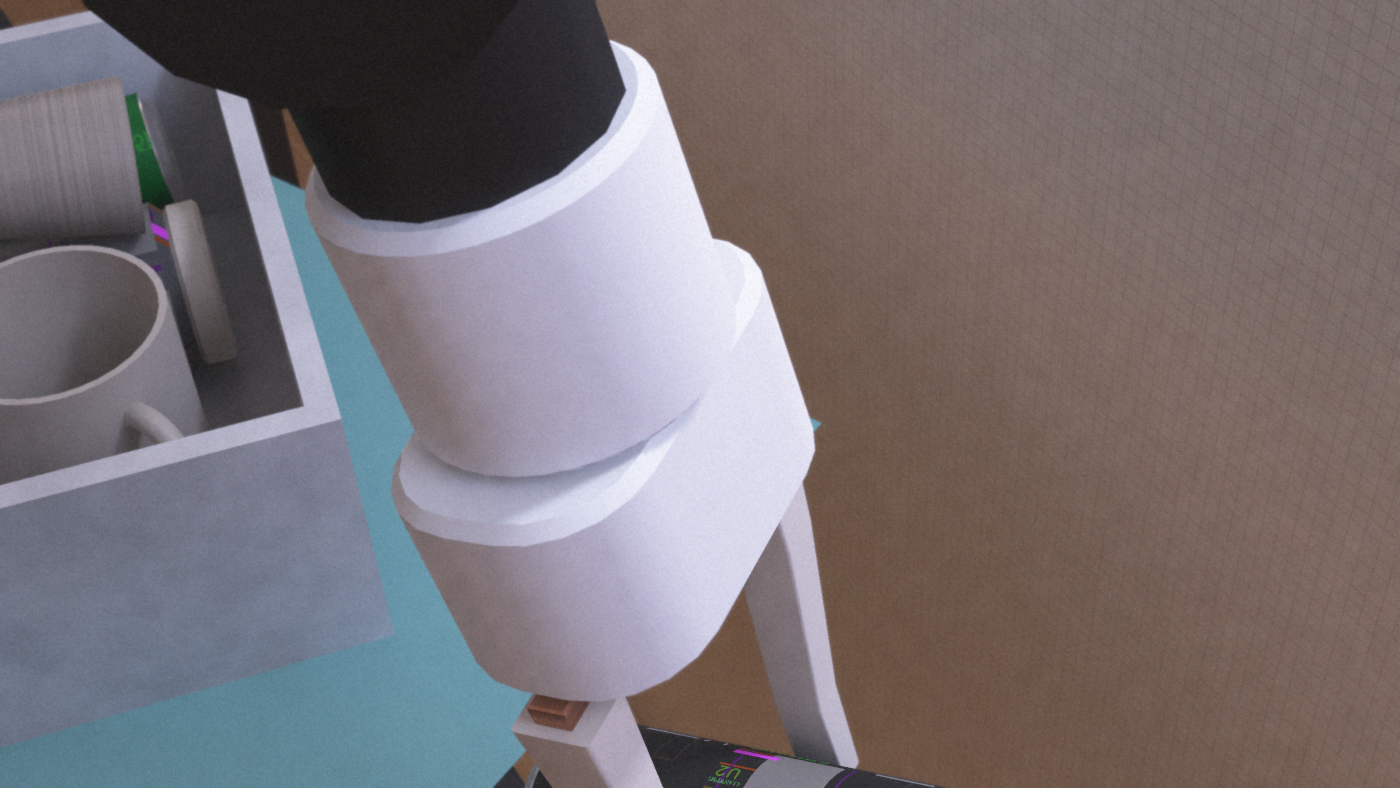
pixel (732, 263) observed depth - 41 cm
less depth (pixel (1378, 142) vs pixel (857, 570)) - Pixel (1378, 142)
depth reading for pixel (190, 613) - 74 cm
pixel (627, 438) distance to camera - 37 cm
